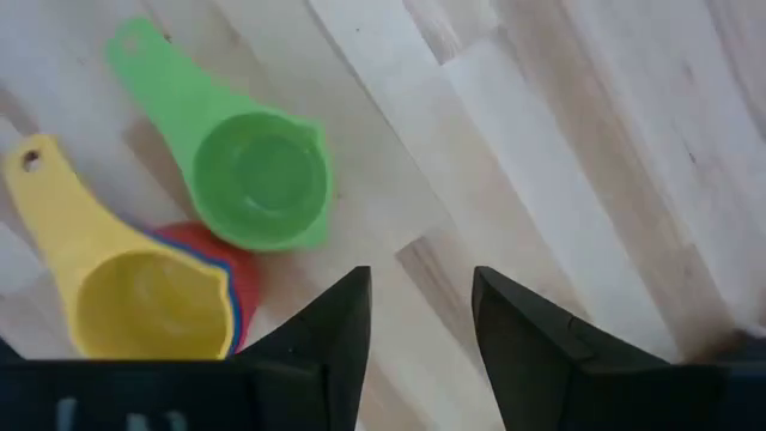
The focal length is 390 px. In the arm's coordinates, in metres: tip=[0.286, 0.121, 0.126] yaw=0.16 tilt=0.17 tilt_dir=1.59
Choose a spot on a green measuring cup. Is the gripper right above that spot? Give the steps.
Green measuring cup: at (248, 151)
Going straight down, the gripper lands at: (401, 207)
Offset right in the picture ≈ -0.091 m
Offset up in the picture ≈ 0.034 m
Picture right, in the arm's axes = (cos(yaw), sin(yaw)) = (cos(0.16), sin(0.16)) = (0.987, 0.159)
Picture up, in the arm's axes = (-sin(yaw), cos(yaw)) = (-0.159, 0.987)
Move = offset right * picture right + offset up * picture up = -0.091 * (0.987, 0.159) + 0.034 * (-0.159, 0.987) = (-0.095, 0.019) m
Target = tip + move = (0.286, 0.121) + (-0.095, 0.019) = (0.191, 0.140) m
Length of the move = sqrt((-0.095)^2 + 0.019^2) = 0.097 m
Lined up (within 0.02 m)? 0.097 >= 0.02, so no
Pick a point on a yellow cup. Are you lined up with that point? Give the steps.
Yellow cup: at (145, 295)
Going straight down, the gripper lands at: (401, 207)
Offset right in the picture ≈ -0.147 m
Offset up in the picture ≈ -0.045 m
Picture right, in the arm's axes = (cos(yaw), sin(yaw)) = (cos(0.16), sin(0.16)) = (0.987, 0.159)
Picture up, in the arm's axes = (-sin(yaw), cos(yaw)) = (-0.159, 0.987)
Move = offset right * picture right + offset up * picture up = -0.147 * (0.987, 0.159) + (-0.045) * (-0.159, 0.987) = (-0.138, -0.068) m
Target = tip + move = (0.286, 0.121) + (-0.138, -0.068) = (0.148, 0.053) m
Length of the move = sqrt((-0.138)^2 + (-0.068)^2) = 0.154 m
Lined up (within 0.02 m)? 0.154 >= 0.02, so no
